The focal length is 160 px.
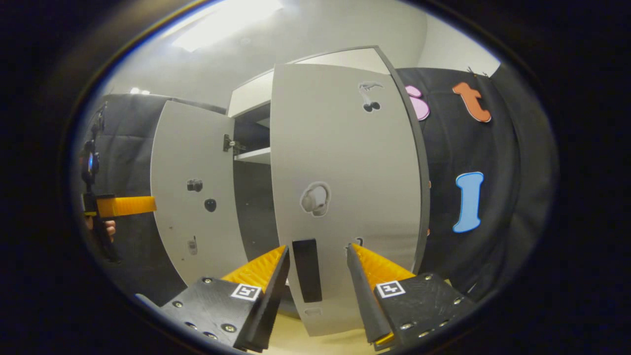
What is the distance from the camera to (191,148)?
0.303 m

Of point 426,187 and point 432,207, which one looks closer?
point 426,187

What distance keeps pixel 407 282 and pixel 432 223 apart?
2.049 ft

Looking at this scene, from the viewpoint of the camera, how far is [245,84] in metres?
0.413

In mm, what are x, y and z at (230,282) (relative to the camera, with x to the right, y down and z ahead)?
(-52, 70, 66)

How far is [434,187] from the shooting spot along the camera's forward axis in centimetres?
49.4

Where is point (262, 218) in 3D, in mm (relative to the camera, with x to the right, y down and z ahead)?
(-203, 157, 554)

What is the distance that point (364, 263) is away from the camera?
10.7cm

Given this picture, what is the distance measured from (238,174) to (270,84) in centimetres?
33.6

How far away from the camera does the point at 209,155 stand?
356 millimetres

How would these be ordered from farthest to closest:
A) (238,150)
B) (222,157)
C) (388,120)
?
1. (238,150)
2. (222,157)
3. (388,120)

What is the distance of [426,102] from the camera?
1.601 ft

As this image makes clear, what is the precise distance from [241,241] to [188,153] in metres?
0.329

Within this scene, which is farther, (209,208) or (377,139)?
(209,208)

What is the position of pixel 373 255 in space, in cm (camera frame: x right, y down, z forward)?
(4.9, 7.2, 11.6)

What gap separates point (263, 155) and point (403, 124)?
36.1 cm

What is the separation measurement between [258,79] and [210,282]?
1.891 ft

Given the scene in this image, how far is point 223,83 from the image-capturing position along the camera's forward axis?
0.736m

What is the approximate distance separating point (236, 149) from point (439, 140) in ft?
2.464

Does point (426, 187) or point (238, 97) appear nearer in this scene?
point (426, 187)

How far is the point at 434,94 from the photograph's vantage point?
460mm

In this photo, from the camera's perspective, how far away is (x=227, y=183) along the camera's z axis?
41.1 cm

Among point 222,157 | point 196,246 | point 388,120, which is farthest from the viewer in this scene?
point 222,157
